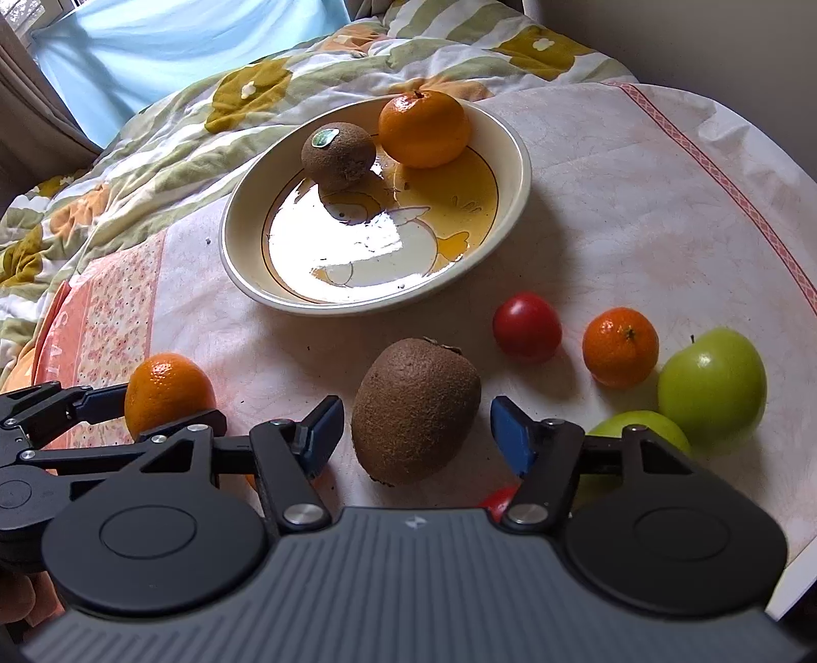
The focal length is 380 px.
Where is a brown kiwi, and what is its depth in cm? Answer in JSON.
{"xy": [418, 394], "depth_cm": 12.1}
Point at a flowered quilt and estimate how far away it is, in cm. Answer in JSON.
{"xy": [188, 148], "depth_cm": 72.5}
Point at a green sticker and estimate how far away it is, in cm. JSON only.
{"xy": [325, 136], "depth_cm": 23.2}
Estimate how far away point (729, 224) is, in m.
0.194
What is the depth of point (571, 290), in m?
0.194
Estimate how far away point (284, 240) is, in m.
0.244
